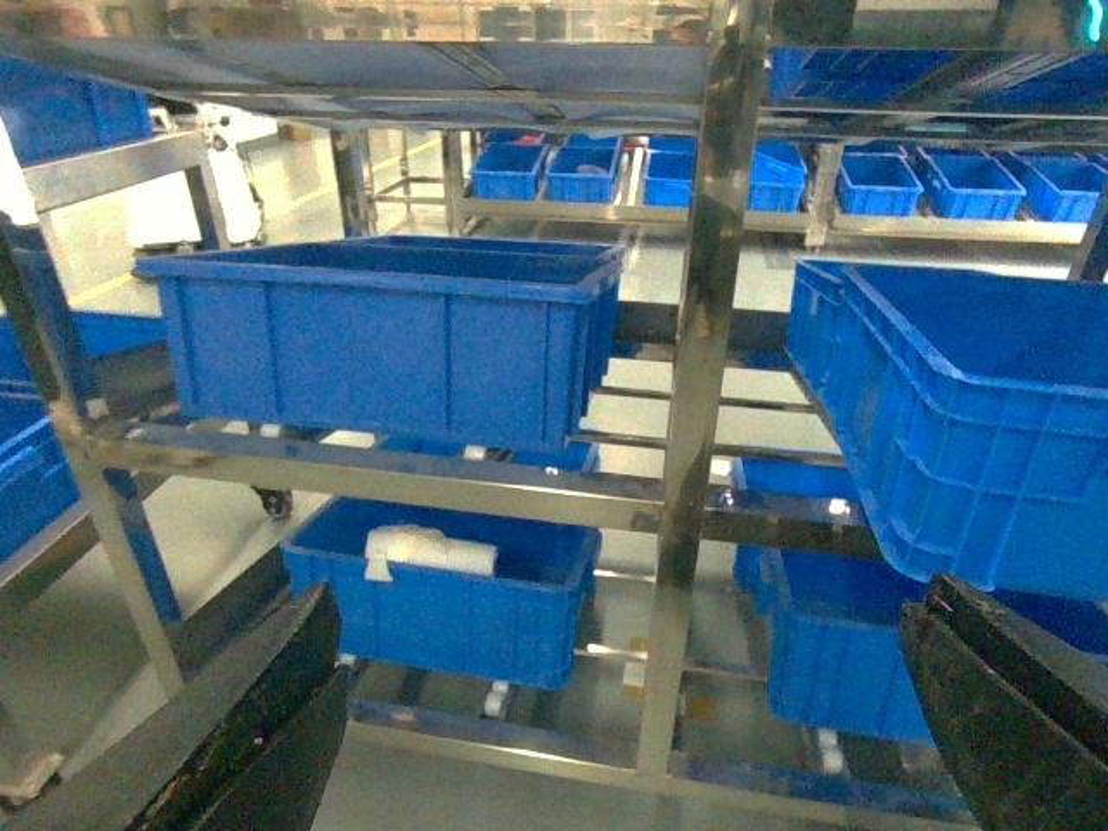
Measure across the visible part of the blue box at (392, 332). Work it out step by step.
Real span ≈ 45.3 cm
Edge pixels: (164, 309), (594, 353)
Span in pixels = sqrt((594 - 164)^2 + (353 - 309)^2) = 432 px
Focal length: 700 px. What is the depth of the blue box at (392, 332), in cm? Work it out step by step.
Depth = focal length * real span / span in pixels = 700 * 45.3 / 432 = 73.4 cm
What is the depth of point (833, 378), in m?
0.825
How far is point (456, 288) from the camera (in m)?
0.653
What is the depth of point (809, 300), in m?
1.058
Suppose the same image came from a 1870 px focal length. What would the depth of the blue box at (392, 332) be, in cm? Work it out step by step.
Depth = focal length * real span / span in pixels = 1870 * 45.3 / 432 = 196.1 cm
